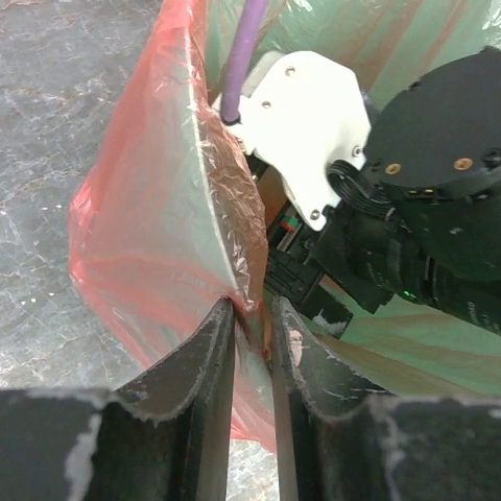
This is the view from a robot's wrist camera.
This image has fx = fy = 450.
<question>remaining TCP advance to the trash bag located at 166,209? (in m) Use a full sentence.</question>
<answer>Along the gripper's pointing direction, the trash bag located at 166,209 lies ahead of the fingertips by 0.031 m.</answer>
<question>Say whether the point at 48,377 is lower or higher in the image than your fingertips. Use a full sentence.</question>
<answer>In the image, the point at 48,377 appears lower than the fingertips.</answer>
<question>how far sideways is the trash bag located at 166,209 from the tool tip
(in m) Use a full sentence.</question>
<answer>The left-right offset of the trash bag located at 166,209 with respect to the end effector is 0.029 m left.</answer>
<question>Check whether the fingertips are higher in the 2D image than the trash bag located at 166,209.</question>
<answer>No.</answer>
